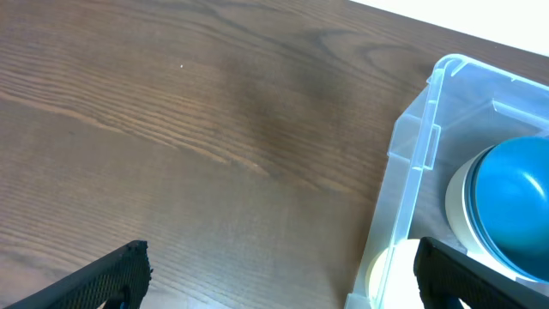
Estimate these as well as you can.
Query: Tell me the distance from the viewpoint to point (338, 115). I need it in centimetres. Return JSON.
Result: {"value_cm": 43.5}
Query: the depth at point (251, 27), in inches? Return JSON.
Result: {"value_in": 18.4}
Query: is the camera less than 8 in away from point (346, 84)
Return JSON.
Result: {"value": false}
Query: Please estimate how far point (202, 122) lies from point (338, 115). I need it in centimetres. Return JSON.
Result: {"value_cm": 20.7}
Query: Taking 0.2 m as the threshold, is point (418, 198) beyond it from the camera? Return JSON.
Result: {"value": true}
